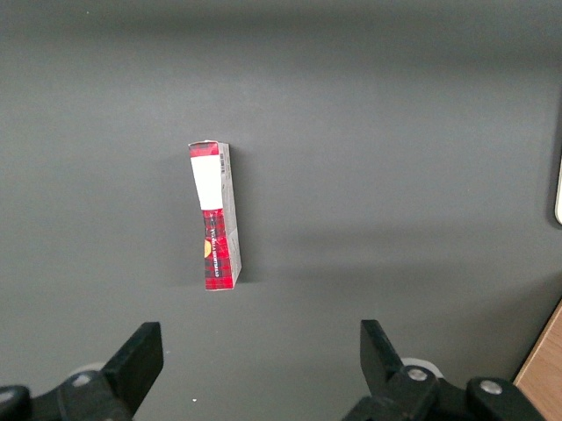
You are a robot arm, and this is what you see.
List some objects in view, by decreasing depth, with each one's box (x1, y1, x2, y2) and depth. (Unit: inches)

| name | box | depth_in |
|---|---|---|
| white plastic object | [67, 362, 105, 378] | 24.3 |
| white plastic object | [401, 358, 444, 378] | 22.9 |
| red and white box | [189, 140, 241, 290] | 17.3 |

